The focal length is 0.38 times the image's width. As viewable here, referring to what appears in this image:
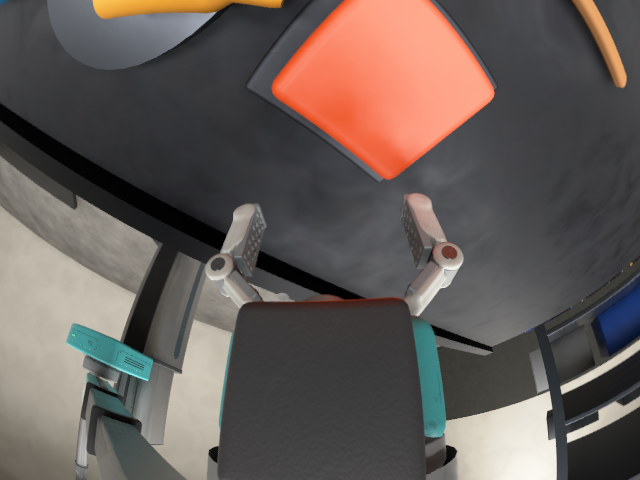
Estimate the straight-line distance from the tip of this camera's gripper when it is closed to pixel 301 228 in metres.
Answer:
0.08

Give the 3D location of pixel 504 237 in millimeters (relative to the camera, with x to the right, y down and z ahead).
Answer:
(185, -2, 193)

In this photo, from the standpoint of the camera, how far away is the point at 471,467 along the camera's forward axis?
194.3 cm

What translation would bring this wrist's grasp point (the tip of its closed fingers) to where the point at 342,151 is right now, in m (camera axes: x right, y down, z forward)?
(0.007, -0.034, 0.011)

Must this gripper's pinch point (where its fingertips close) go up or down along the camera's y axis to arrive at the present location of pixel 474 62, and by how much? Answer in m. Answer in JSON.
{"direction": "up", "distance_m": 0.057}

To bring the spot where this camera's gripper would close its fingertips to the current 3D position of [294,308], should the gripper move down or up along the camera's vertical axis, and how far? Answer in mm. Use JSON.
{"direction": "down", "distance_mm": 28}

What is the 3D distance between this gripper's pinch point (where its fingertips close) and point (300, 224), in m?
0.07

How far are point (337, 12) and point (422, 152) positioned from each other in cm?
7.2

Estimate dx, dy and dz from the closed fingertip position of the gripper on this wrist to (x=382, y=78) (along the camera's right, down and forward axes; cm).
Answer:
(1.9, -4.7, -4.2)

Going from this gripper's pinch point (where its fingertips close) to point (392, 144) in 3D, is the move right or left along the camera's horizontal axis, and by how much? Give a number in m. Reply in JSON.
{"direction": "right", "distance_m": 0.027}

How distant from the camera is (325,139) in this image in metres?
0.12

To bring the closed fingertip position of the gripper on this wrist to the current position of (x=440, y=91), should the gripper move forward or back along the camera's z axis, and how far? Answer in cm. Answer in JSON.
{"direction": "back", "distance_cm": 4.1}

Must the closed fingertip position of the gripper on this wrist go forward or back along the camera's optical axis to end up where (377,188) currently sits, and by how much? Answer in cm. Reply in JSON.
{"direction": "forward", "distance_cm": 4.1}

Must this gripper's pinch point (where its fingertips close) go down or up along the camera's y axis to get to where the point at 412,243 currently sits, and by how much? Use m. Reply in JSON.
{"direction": "down", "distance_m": 0.017}

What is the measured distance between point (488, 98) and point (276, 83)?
9.2cm

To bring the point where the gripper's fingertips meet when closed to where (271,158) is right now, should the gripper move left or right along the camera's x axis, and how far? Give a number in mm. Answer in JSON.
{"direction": "left", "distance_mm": 36}

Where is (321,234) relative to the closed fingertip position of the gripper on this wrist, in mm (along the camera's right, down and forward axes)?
(-4, 11, 78)

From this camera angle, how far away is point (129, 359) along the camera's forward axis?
21.47 inches

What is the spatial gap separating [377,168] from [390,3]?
7.5 cm

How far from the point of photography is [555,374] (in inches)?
20.15
